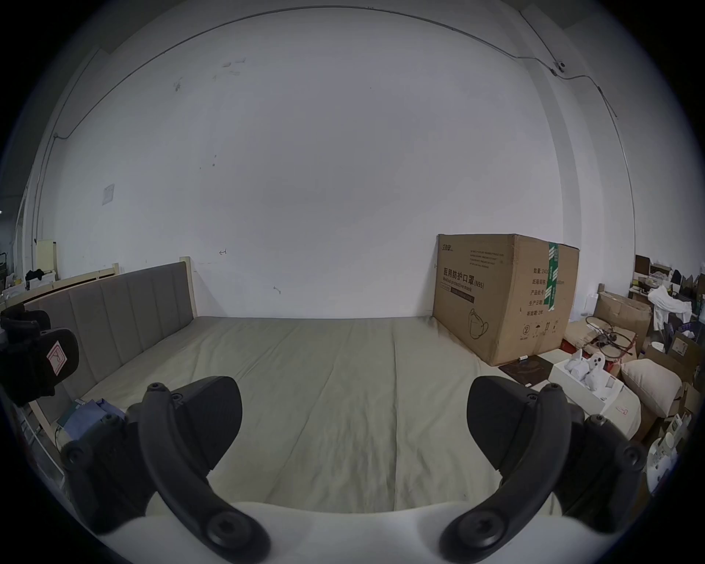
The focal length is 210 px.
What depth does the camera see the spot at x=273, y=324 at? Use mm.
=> 1039 millimetres
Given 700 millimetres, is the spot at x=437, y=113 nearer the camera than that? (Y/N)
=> N
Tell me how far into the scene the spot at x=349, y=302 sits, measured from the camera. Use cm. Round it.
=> 117 centimetres
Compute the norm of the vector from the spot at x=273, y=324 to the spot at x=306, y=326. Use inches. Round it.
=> 7 inches
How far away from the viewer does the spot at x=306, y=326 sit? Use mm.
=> 1034 millimetres
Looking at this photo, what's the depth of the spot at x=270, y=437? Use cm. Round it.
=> 37 centimetres
